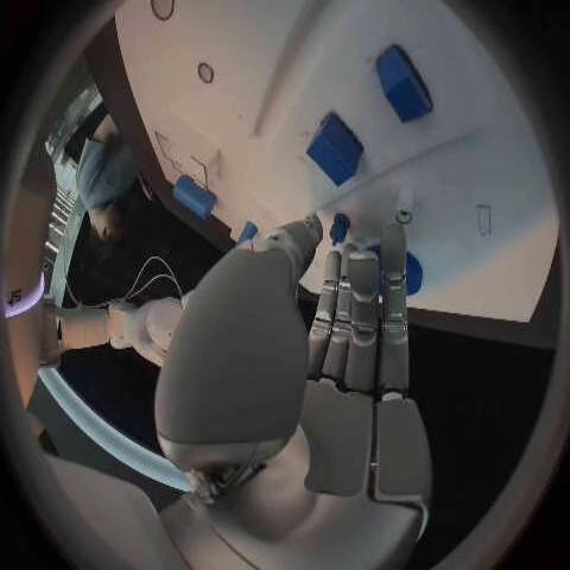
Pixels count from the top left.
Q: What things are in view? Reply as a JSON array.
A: ["robotic hand", "blue blocks", "small blue peg-like object", "white table surface", "cables"]
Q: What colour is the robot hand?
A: The robot hand is grey.
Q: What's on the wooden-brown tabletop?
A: The tabletop is white; blue objects are on it.
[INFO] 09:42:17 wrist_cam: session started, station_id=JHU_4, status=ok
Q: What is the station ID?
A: JHU_4
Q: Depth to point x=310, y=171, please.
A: 9.5 centimeters.
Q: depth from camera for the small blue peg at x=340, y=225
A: 11.3 centimeters.
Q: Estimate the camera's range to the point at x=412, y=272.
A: 10.4 centimeters.
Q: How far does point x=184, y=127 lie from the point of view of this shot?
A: 9.7 centimeters.
